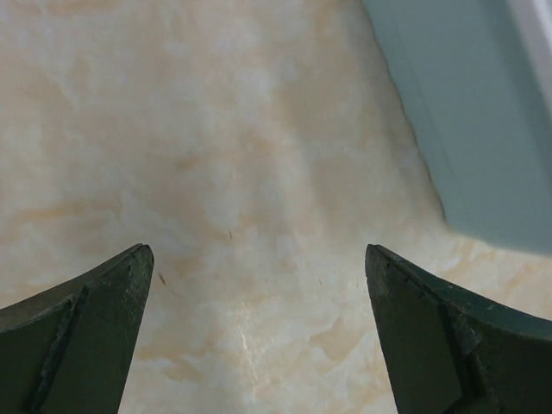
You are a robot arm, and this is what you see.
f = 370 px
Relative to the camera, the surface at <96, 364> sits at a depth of ninety-six millimetres.
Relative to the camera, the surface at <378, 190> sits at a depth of two hundred eighty-eight millimetres.
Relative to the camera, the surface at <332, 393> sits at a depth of two hundred seventy-three millimetres.
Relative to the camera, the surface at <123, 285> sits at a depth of one hundred sixteen millimetres.
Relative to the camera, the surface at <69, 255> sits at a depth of two hundred forty-four millimetres.
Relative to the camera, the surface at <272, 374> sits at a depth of two hundred sixty-six millimetres.
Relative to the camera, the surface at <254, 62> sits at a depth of two hundred seventy-five millimetres.
